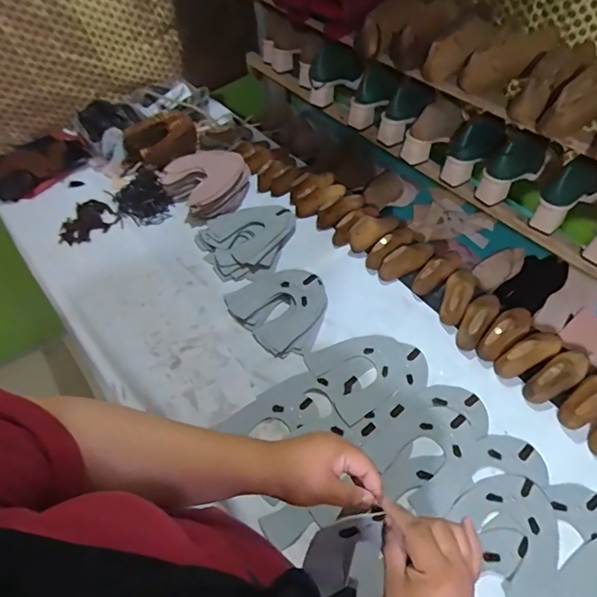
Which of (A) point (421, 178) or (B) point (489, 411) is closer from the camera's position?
(B) point (489, 411)

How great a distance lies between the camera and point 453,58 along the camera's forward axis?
32.10 inches

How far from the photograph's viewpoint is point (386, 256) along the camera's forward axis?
932 mm

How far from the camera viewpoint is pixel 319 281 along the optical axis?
914mm

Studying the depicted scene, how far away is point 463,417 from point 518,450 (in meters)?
0.09

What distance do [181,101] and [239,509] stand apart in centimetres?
114.1

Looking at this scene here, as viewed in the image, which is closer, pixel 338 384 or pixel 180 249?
pixel 338 384

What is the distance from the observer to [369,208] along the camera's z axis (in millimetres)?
1065

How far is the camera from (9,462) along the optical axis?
0.32m

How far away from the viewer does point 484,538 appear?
2.068 ft

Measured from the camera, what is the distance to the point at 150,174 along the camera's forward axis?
117.6 cm

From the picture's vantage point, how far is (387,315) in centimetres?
89.6

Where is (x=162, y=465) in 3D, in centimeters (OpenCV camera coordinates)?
(-13.6, 16.6, 45.5)

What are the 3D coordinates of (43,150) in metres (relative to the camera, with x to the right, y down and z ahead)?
(-0.710, -0.413, 1.270)

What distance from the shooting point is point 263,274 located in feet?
3.16

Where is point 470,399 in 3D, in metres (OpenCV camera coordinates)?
(0.288, 0.169, 0.765)

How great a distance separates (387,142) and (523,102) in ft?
1.21

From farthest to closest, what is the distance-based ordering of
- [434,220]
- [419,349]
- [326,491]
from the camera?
[434,220]
[419,349]
[326,491]

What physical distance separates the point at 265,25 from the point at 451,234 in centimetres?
77.3

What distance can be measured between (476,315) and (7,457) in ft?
2.36

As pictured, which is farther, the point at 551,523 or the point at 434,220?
the point at 434,220

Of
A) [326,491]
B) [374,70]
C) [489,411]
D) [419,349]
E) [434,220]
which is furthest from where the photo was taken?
[434,220]

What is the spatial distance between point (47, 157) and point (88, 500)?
1.19 meters
